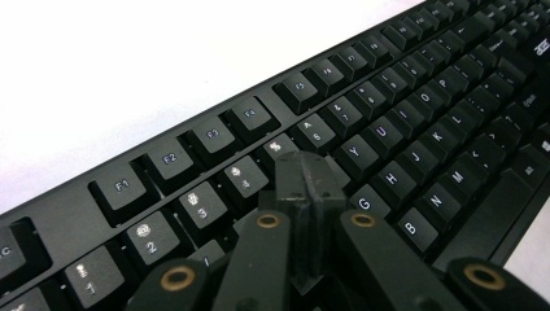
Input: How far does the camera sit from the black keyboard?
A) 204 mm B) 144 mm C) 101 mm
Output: B) 144 mm
